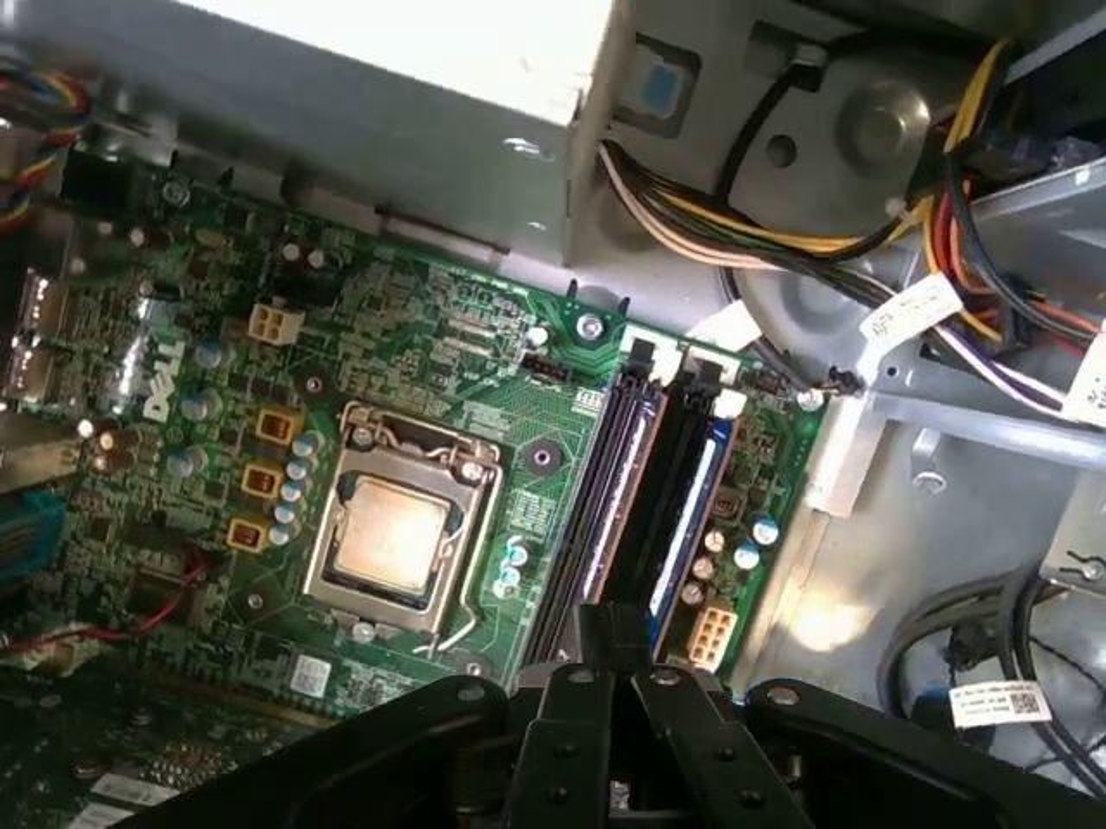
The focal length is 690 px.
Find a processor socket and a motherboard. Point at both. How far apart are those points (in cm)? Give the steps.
Processor socket: pixel (417, 482), depth ≈ 21.1 cm
Motherboard: pixel (367, 461), depth ≈ 21.1 cm
Offset across the image ≈ 1.7 cm
Depth offset = 21.1 - 21.1 = 0.0 cm
Straight-line distance = sqrt(offset across the image^2 + depth offset^2) = sqrt(1.7^2 + 0.0^2) = 1.7 cm
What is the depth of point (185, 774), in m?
0.186
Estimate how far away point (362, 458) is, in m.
0.212
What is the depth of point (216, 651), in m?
0.225
